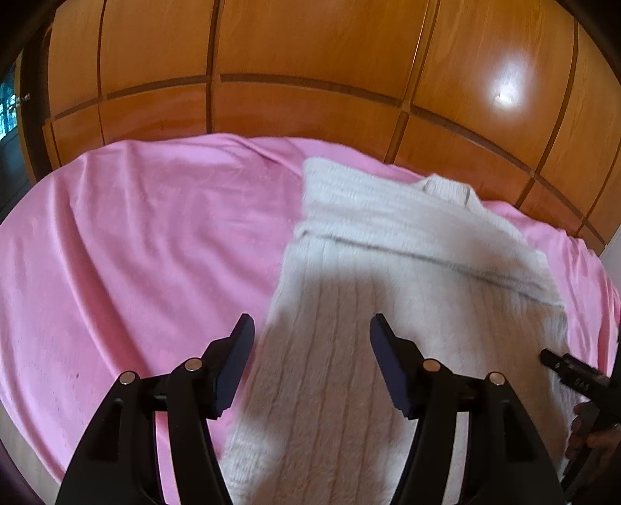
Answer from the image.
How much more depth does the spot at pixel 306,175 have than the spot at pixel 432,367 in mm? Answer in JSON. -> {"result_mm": 224}
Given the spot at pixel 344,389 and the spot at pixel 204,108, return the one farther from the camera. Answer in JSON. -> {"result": "spot at pixel 204,108"}
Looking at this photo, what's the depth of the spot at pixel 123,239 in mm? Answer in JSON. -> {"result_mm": 211}
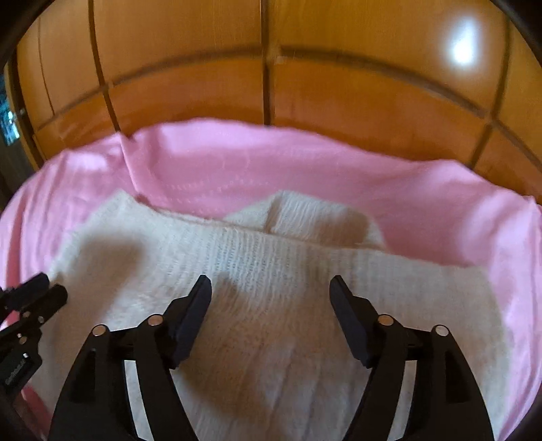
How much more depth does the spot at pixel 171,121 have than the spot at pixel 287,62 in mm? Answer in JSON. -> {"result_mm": 117}
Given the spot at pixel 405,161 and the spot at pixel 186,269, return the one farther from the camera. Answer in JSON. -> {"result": "spot at pixel 405,161"}
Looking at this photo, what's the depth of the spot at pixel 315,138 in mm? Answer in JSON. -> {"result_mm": 290}
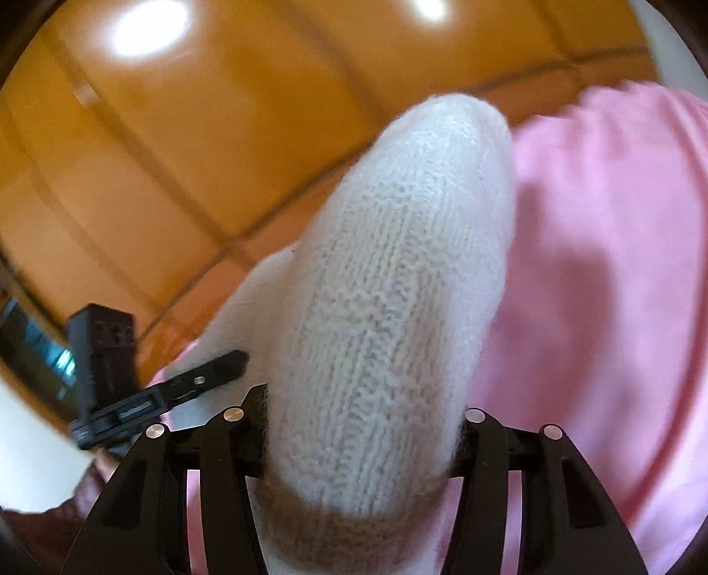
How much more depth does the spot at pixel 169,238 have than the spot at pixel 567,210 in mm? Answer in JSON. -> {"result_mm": 275}
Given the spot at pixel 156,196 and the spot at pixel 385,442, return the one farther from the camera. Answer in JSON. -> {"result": "spot at pixel 156,196"}
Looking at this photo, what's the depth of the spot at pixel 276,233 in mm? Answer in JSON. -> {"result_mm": 516}
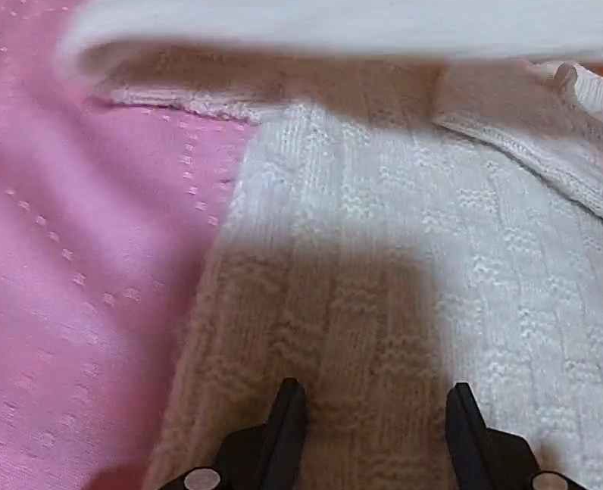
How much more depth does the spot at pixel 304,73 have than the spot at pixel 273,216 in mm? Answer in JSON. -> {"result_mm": 61}
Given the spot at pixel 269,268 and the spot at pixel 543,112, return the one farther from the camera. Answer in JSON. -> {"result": "spot at pixel 543,112"}
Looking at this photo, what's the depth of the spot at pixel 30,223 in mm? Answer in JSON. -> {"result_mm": 129}
